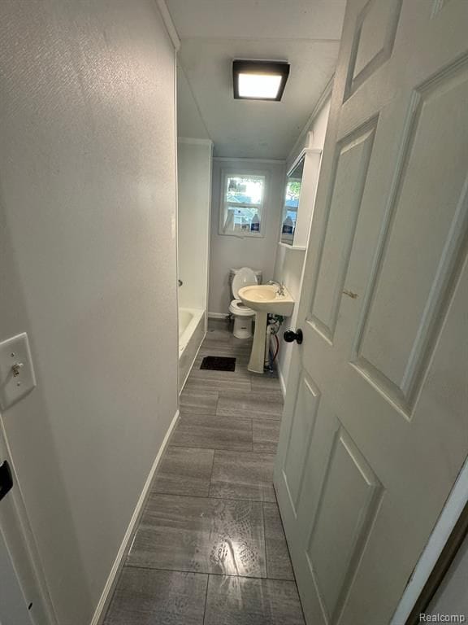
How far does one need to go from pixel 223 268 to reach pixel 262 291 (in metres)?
1.26

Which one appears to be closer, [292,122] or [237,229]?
[292,122]

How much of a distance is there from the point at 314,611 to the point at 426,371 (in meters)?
1.04

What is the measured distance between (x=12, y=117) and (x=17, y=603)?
98 cm

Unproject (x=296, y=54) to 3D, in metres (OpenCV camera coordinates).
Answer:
(0.35, -1.45, 1.29)

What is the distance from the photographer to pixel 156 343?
129cm

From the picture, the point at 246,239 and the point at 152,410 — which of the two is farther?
the point at 246,239

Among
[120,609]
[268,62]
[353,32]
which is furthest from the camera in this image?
[268,62]

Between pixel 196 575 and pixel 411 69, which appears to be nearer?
pixel 411 69

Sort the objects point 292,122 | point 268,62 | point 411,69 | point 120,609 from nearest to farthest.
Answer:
point 411,69
point 120,609
point 268,62
point 292,122

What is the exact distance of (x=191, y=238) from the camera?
2996 millimetres

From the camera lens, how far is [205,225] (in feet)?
9.57

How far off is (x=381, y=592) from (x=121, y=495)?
3.16 ft

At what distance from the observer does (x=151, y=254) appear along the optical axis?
1130 millimetres

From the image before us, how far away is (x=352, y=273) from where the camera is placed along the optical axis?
0.70 metres

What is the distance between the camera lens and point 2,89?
413 millimetres

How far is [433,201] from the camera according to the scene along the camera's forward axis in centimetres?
46

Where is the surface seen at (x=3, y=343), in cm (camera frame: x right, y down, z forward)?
(-45, 6, 45)

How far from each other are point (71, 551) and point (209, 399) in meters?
1.42

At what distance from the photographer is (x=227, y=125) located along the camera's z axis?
7.29 ft

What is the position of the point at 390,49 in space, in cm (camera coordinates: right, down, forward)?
(39, -66, 58)

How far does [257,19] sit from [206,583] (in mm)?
2550

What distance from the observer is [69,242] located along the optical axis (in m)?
0.61
